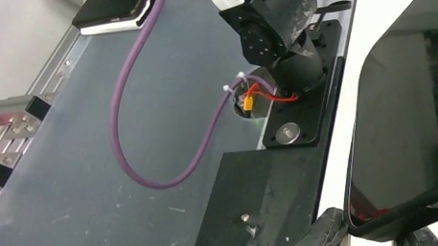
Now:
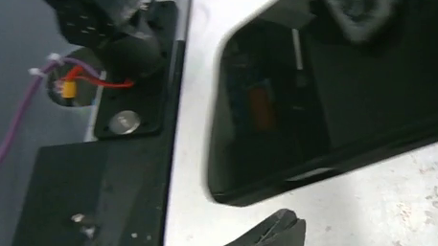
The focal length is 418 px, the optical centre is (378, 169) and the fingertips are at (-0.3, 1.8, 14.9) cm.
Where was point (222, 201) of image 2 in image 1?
[355, 234]
